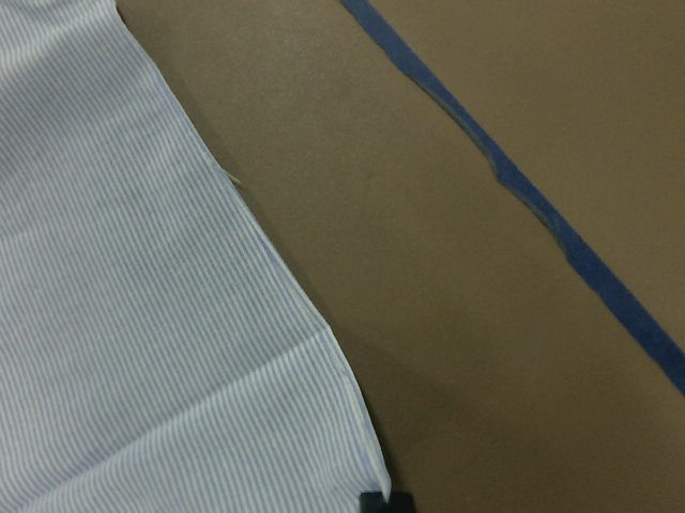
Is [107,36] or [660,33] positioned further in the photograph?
[107,36]

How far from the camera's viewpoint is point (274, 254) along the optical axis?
0.207 m

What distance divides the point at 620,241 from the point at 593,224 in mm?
11

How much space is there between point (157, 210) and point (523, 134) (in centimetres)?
15.8

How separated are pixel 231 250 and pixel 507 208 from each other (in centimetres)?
11.4

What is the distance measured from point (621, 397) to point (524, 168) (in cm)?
9.2

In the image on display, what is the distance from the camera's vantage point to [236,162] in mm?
217

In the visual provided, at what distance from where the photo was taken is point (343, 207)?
0.676 ft

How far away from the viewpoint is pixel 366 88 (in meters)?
0.214

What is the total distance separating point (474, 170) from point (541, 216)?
0.104ft

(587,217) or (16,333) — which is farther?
(16,333)

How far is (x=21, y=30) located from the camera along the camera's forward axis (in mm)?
245

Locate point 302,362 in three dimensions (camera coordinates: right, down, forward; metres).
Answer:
(-0.016, 0.043, 0.195)

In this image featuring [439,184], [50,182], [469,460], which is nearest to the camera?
[469,460]

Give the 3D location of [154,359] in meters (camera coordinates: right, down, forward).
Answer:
(-0.079, 0.044, 0.206)

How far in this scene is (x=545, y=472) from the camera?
0.177 m

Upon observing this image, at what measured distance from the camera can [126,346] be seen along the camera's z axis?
209mm

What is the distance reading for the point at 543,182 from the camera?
195 mm

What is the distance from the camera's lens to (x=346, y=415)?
0.186 meters

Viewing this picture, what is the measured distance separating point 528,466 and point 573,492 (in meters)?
0.017

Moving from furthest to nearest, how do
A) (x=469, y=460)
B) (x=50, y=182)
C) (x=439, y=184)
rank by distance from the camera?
1. (x=50, y=182)
2. (x=439, y=184)
3. (x=469, y=460)

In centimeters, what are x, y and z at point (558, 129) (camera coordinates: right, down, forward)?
(8.6, -5.0, 19.8)
